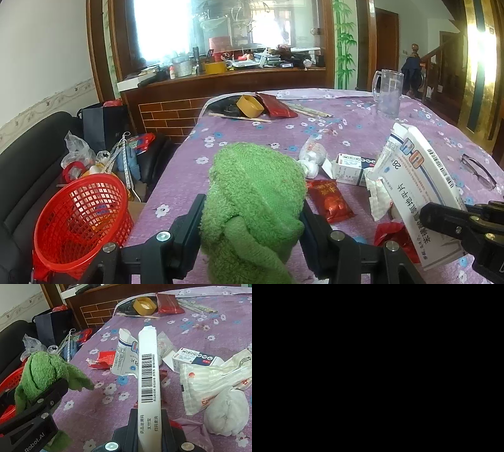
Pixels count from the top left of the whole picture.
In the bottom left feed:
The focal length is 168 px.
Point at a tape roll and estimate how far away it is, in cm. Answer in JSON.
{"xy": [145, 305], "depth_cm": 53.4}
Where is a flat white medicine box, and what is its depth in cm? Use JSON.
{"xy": [148, 378], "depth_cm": 11.5}
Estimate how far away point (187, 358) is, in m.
0.28
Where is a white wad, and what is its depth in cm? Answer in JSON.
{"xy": [227, 414], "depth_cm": 16.4}
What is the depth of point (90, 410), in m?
0.28
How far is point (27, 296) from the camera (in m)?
1.24
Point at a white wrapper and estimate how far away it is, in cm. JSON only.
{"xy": [217, 381], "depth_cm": 21.4}
